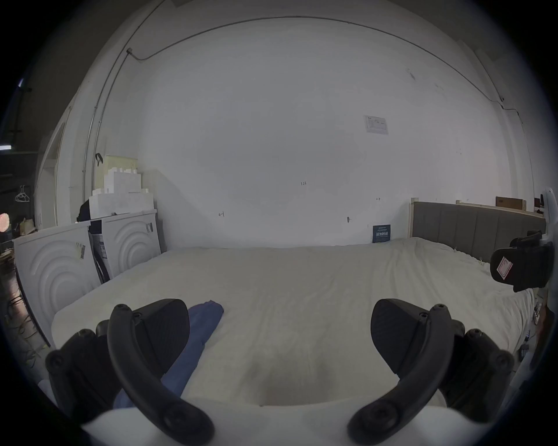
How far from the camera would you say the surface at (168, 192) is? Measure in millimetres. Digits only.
1250
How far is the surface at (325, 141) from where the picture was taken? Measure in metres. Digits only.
1.128
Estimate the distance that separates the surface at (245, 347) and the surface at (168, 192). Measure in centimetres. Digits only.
142.2
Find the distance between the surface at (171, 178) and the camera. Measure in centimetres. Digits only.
122.9
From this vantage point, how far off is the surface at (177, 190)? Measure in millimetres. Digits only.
1242
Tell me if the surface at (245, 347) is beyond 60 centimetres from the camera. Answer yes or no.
no
